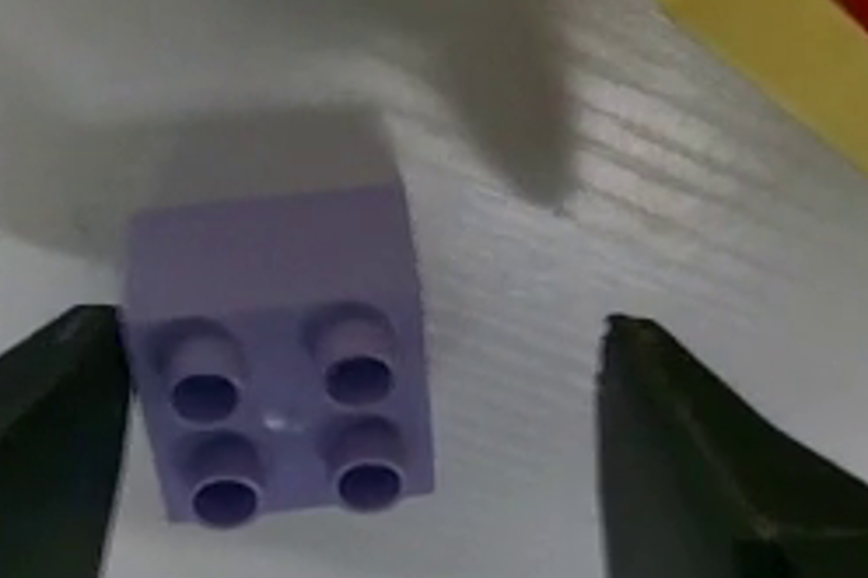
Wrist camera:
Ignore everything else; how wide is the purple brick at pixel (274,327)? Roughly 3 cm.
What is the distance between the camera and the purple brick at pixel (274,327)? I'd estimate 14 cm.
